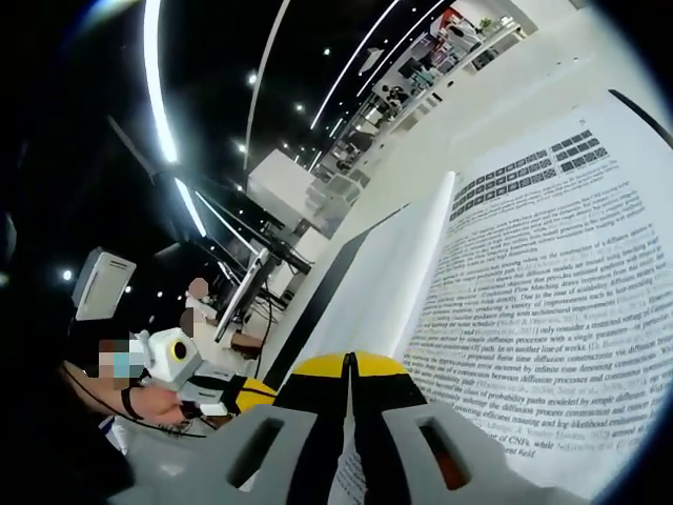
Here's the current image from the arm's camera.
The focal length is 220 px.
Q1. How far are the point at 436,408 and the point at 368,107 from each other? (in m) Reply in plain English.
A1. 5.61 meters

Q2. distance from camera to the point at 278,205? (in m) Reply in plain English.
A2. 4.40 meters.

Q3. From where this photo was taken, how far away is the point at 368,89? (in m) Reply in plain English.
A3. 4.29 meters.

Q4. Estimate the camera's range to the point at 436,408. (in m) Reply in plain English.
A4. The camera is 0.05 meters from the point at 436,408.

Q5. Is the point at 368,107 further back in the scene than the point at 393,166? (yes/no)
A5. yes

